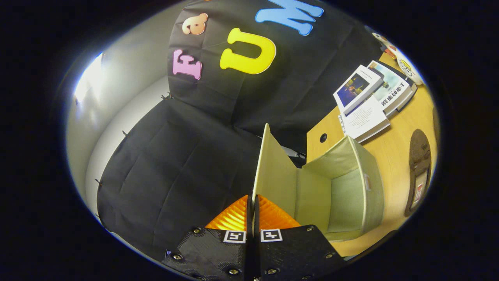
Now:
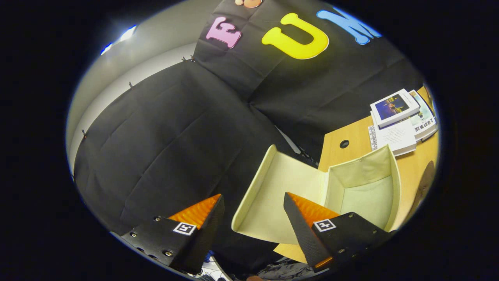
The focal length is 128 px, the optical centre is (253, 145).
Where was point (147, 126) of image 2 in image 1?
[153, 166]
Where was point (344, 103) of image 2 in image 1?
[313, 100]
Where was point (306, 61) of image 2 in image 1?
[263, 73]
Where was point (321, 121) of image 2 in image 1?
[298, 123]
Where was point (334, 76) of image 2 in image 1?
[293, 78]
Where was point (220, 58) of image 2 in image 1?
[194, 90]
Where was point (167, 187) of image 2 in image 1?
[185, 213]
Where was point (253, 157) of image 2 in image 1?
[251, 171]
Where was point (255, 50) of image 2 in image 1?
[218, 77]
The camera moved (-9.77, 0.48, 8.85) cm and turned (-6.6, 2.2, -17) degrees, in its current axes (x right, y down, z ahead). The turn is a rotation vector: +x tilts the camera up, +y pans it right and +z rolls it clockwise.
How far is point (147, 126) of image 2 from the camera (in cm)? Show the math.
Same point in image 1: (153, 166)
Lens distortion: too large to triangulate
Depth ≈ 60.7 cm
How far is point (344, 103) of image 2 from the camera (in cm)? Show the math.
Same point in image 1: (313, 100)
Lens distortion: too large to triangulate
Depth ≈ 54.3 cm
